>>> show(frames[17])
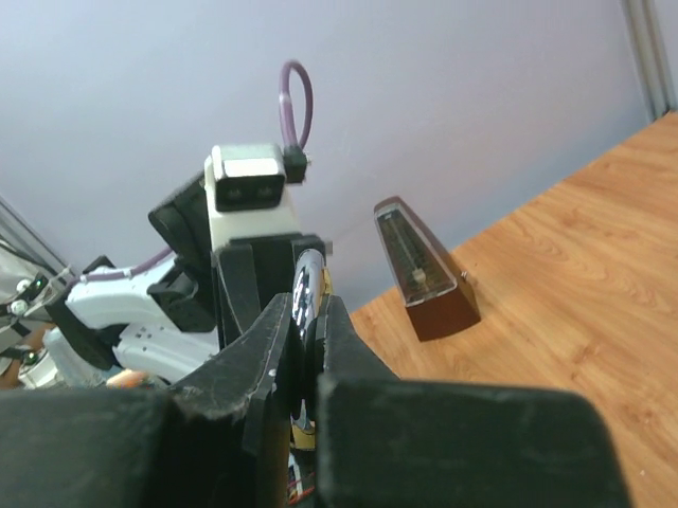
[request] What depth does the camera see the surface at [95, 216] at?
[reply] Around 0.714 m.
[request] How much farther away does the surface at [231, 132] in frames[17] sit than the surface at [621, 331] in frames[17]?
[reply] Around 0.194 m.
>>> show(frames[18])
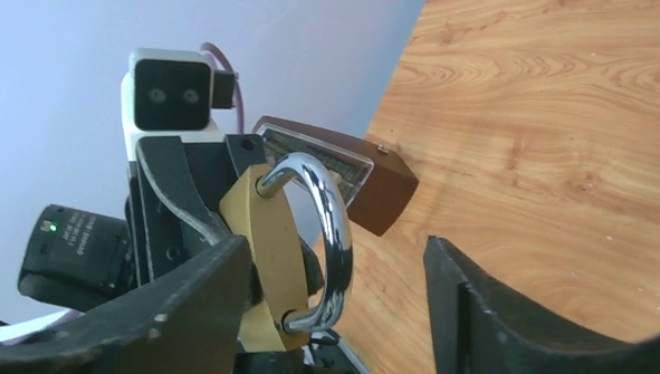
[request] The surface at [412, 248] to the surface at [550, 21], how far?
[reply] Around 0.292 m.
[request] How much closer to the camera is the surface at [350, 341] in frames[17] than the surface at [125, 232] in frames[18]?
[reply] 0.200 m.
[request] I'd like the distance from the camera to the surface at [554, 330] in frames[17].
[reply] Around 0.561 m.
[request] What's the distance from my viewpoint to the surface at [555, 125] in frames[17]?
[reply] Around 0.813 m.
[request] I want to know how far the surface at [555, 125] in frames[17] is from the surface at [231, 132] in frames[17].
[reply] Around 0.562 m.
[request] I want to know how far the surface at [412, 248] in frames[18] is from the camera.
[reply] Around 0.562 m.
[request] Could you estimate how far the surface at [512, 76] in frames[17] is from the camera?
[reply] Around 0.763 m.
